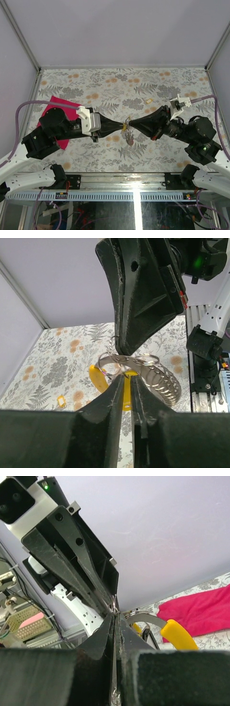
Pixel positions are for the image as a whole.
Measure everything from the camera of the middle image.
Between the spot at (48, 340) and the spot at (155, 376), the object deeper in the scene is the spot at (48, 340).
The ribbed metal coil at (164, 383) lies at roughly 15.0 cm from the camera.
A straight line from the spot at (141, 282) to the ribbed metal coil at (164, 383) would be 9.4 cm long.
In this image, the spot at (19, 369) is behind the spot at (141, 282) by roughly 67.7 cm.
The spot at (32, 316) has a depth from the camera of 98.0 cm.
